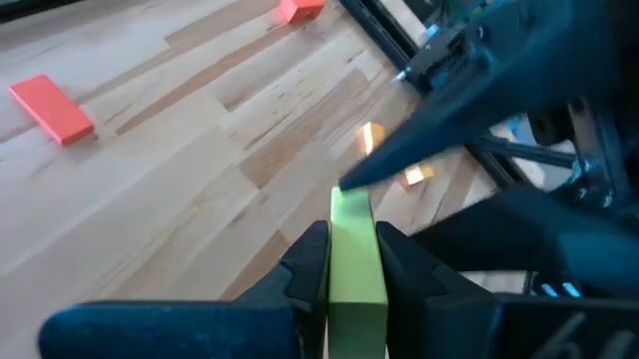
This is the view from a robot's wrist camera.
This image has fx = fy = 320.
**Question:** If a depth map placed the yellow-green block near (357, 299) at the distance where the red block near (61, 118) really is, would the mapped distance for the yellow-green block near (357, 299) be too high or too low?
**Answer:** too high

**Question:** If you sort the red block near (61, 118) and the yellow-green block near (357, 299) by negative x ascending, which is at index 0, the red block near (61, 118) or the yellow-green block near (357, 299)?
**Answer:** the yellow-green block

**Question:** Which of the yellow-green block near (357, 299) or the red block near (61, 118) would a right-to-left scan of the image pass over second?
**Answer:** the red block

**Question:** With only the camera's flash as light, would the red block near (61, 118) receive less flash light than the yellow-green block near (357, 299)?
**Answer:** yes

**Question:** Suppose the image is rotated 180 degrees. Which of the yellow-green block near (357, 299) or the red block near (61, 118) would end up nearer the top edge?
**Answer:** the yellow-green block

